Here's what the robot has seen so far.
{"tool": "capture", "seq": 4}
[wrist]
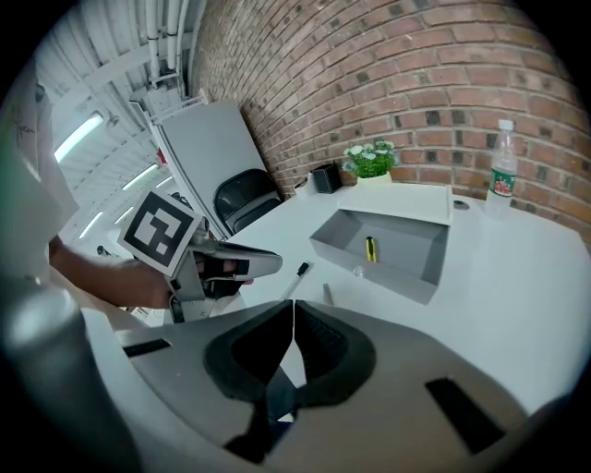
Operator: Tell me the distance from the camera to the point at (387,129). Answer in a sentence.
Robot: I'd say 35.2 cm.
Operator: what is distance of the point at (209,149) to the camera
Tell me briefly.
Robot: 68.3 cm or so.
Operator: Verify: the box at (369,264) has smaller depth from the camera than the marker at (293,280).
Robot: Yes.
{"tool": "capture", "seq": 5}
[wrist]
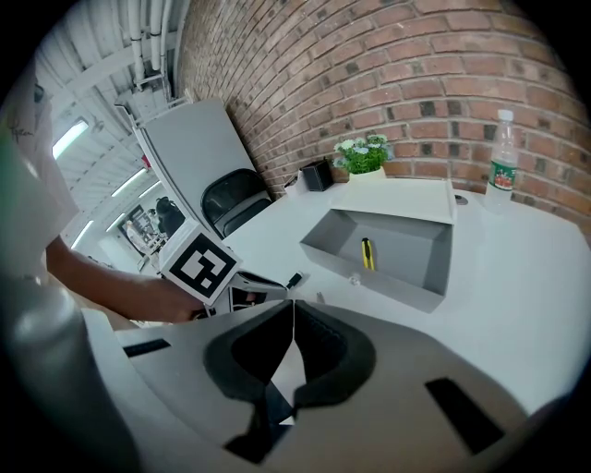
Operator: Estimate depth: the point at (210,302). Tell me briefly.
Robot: Looks like 12.5 cm.
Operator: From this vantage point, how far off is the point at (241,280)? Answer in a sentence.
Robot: It's roughly 17.4 cm from the lens.
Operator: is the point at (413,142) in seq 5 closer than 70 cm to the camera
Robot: Yes.
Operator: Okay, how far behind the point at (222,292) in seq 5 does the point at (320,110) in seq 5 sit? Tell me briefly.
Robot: by 29.2 cm
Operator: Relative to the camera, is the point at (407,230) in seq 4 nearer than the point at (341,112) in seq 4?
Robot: Yes.
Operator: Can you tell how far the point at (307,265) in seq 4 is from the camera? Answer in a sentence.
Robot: It's about 30.4 cm away.
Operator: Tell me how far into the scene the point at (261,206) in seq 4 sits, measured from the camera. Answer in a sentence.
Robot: The depth is 93.6 cm.
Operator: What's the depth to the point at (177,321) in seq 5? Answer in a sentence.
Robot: The depth is 13.0 cm.
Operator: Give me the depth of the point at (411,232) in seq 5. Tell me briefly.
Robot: Looks like 22.2 cm.
